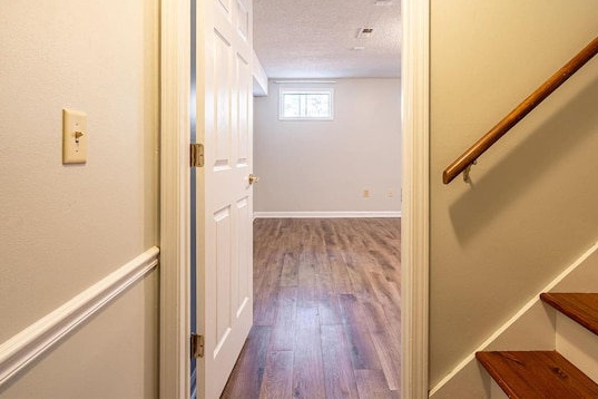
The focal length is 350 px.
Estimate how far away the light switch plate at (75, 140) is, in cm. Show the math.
Opposite edges: (75, 110), (74, 164)
Real size ≈ 11.9 cm
Apparent size = √((75 - 74)² + (164 - 110)²) = 54 px
Depth = focal length · real size / apparent size = 350 · 11.9 / 54 = 77.1 cm
